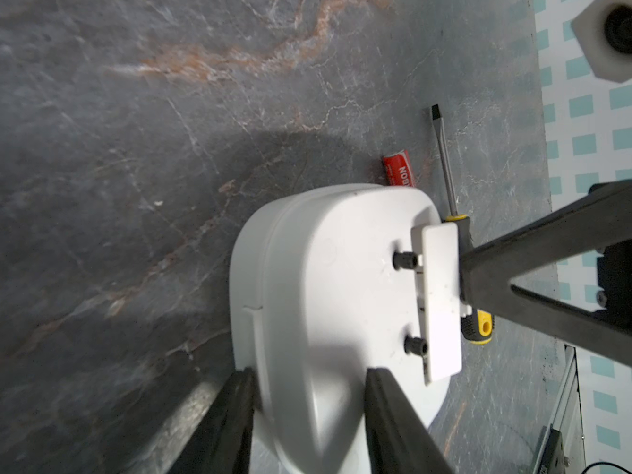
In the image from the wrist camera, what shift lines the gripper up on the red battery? 5.3 cm to the right; 2.6 cm up.
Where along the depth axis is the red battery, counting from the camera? Roughly 17.6 cm.
